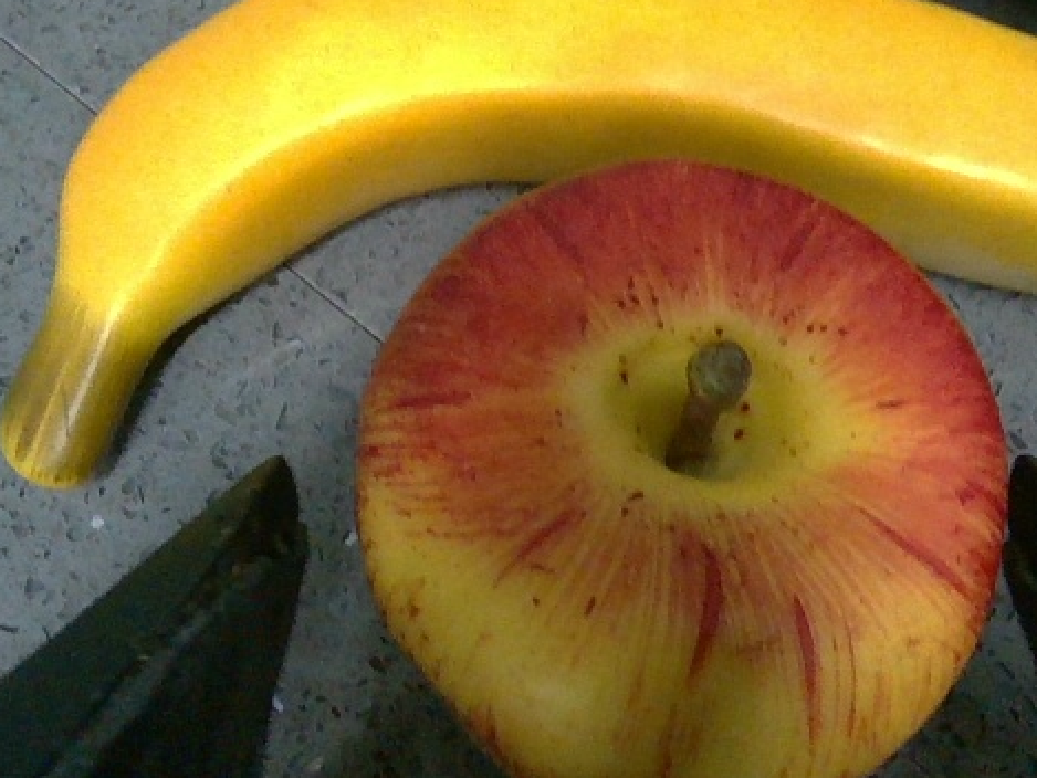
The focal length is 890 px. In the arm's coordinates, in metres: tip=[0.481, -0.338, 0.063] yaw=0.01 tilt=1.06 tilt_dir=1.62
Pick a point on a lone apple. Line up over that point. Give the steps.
Lone apple: at (679, 471)
Going straight down, the gripper lands at: (633, 471)
Error right in the image ≈ 0.004 m
Error up in the image ≈ -0.005 m
Image right, in the arm's axes = (cos(yaw), sin(yaw)) = (cos(0.01), sin(0.01)) = (1.000, 0.010)
Image up, in the arm's axes = (-sin(yaw), cos(yaw)) = (-0.010, 1.000)
Move = error right × image right + error up × image up = 0.004 × (1.000, 0.010) + (-0.005) × (-0.010, 1.000) = (0.004, -0.005) m
New position = tip + move = (0.481, -0.338) + (0.004, -0.005) = (0.485, -0.343) m
Distance to move = √(0.004² + (-0.005)²) = 0.006 m
Lined up already (within 0.02 m)? 0.006 < 0.02, so yes
